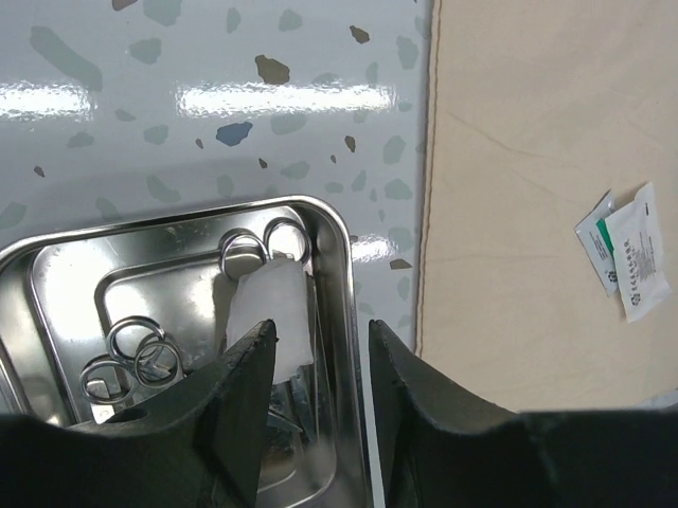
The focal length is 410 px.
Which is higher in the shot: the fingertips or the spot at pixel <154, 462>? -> the fingertips
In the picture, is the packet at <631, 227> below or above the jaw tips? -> above
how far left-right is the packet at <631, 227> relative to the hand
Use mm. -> right: 257
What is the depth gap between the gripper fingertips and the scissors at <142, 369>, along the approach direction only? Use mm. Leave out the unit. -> 25
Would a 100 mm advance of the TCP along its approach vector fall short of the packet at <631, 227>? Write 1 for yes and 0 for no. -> 1
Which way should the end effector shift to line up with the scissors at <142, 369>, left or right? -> left
